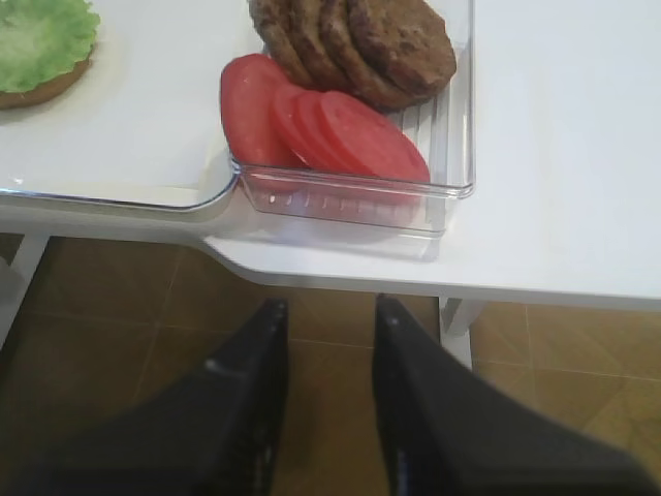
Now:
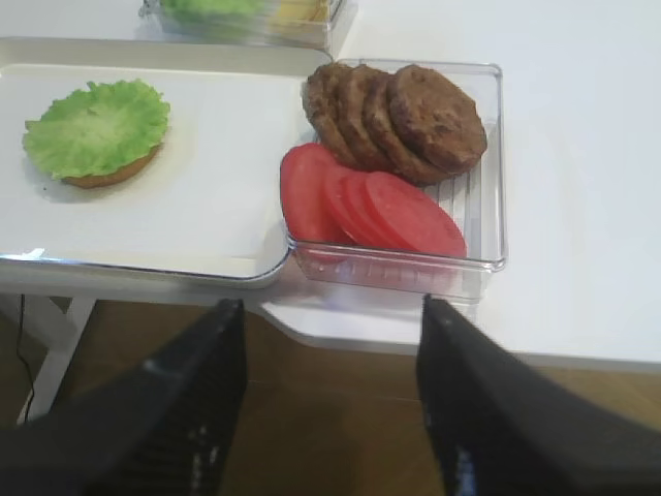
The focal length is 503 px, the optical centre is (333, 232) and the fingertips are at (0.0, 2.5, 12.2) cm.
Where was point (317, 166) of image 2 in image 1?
[266, 82]
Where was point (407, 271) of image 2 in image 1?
[366, 203]
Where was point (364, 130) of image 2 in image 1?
[319, 44]
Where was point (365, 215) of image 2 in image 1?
[319, 137]
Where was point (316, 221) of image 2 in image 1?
[264, 143]
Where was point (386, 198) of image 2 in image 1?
[344, 120]
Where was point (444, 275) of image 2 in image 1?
[406, 207]
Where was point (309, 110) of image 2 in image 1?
[257, 17]
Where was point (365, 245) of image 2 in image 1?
[319, 169]
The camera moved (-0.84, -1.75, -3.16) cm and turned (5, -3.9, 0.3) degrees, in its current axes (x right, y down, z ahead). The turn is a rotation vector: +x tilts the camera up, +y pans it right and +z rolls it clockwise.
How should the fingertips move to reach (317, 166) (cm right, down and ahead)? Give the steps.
Same point in image 1: (266, 82)
Lens distortion: small
Without the rotation = (266, 82) rotated by (-5, 3.9, -0.3) degrees = (301, 130)
Shift in y = 130 − 166 = -36 px
Pixels from centre = 130 − 232 = -102 px
Depth = (focal length × move down − pixels from centre × move ahead) ÷ shift = (503 × (-1.75) − (-102) × (-3.16)) ÷ (-36) = (-880.25 − 322.32) ÷ (-36) = -1202.57 ÷ (-36) = 33.4 cm
Right of the camera = (x − centre x) × depth ÷ focal length = (317 − 333) × 33.4 ÷ 503 = -1.1 cm
Down from the camera = (y − centre y) × depth ÷ focal length = (166 − 232) × 33.4 ÷ 503 = -4.4 cm
Offset = (right, down, depth) − fingertips = (-1.1, -4.4, 33.4) − (0.0, 2.5, 12.2) = (-1.1, -6.9, 21.2) cm
Between the fingers? no
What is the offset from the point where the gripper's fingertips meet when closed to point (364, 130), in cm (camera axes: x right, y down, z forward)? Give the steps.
Same point in image 1: (319, 44)
Lens distortion: small
Without the rotation = (319, 44) rotated by (-5, 3.9, -0.3) degrees = (352, 93)
Shift in y = 93 − 130 = -37 px
Pixels from centre = 93 − 232 = -139 px
Depth = (focal length × move down − pixels from centre × move ahead) ÷ shift = (503 × (-1.75) − (-139) × (-3.16)) ÷ (-37) = (-880.25 − 439.24) ÷ (-37) = -1319.49 ÷ (-37) = 35.7 cm
Right of the camera = (x − centre x) × depth ÷ focal length = (364 − 333) × 35.7 ÷ 503 = 2.2 cm
Down from the camera = (y − centre y) × depth ÷ focal length = (130 − 232) × 35.7 ÷ 503 = -7.2 cm
Offset = (right, down, depth) − fingertips = (2.2, -7.2, 35.7) − (0.0, 2.5, 12.2) = (2.2, -9.7, 23.5) cm
Between the fingers? no
